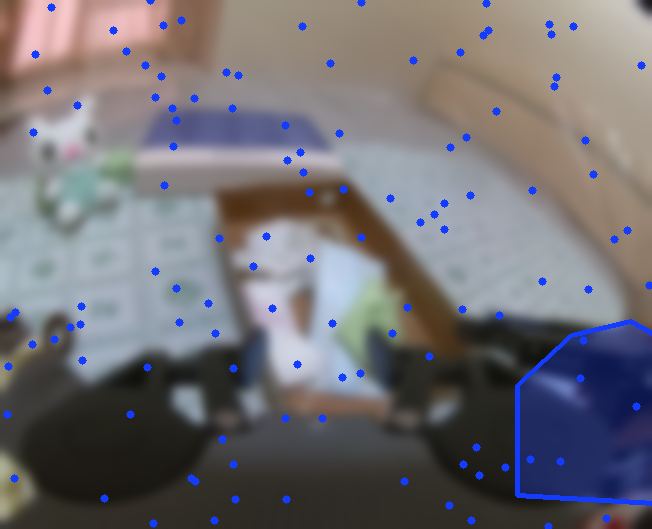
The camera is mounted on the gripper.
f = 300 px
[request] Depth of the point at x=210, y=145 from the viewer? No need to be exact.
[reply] 472 millimeters from the camera.
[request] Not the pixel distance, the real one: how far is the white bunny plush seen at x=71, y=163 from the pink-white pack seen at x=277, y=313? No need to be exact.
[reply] That's roughly 363 millimeters.
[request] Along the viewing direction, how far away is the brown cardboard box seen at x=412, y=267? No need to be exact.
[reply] Roughly 373 millimeters from the viewpoint.
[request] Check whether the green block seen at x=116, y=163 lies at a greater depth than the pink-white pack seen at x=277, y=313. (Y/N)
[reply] Y
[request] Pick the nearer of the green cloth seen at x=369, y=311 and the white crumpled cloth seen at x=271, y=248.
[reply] The closer one is the green cloth.
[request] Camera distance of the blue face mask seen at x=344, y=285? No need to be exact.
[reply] I'd estimate 343 millimeters.
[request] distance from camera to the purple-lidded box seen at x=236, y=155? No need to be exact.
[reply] It's roughly 467 millimeters from the lens.
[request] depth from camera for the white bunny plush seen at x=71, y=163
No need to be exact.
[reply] Approximately 310 millimeters.
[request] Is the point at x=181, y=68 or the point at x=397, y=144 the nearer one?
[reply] The point at x=397, y=144 is closest.
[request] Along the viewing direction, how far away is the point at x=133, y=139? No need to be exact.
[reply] 544 millimeters from the camera.
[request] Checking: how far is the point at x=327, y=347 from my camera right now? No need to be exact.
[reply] 305 millimeters.
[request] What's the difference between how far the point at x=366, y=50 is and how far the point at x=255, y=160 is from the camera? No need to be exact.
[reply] Close to 767 millimeters.
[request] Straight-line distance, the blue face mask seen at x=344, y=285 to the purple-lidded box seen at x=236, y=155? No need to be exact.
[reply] About 286 millimeters.
